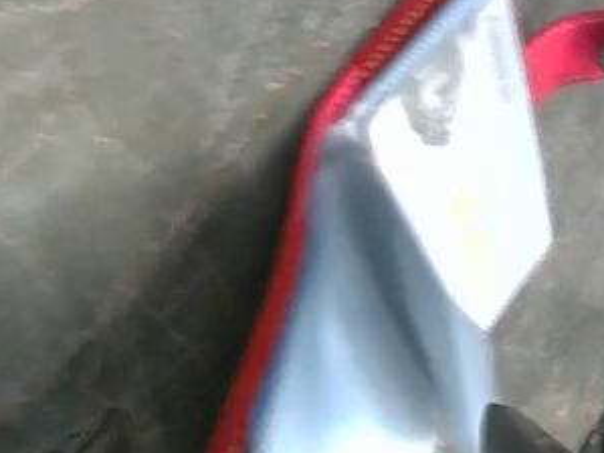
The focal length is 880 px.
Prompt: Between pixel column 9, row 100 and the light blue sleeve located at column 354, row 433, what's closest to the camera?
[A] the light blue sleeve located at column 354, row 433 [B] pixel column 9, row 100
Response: [B] pixel column 9, row 100

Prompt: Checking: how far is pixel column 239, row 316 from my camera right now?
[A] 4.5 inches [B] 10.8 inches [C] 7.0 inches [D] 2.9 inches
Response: [C] 7.0 inches

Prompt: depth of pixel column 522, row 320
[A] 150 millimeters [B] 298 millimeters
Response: [B] 298 millimeters

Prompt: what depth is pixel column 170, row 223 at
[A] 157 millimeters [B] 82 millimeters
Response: [A] 157 millimeters

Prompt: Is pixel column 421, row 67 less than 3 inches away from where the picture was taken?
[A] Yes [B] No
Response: [B] No

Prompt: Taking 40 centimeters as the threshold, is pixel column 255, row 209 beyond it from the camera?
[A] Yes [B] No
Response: [B] No

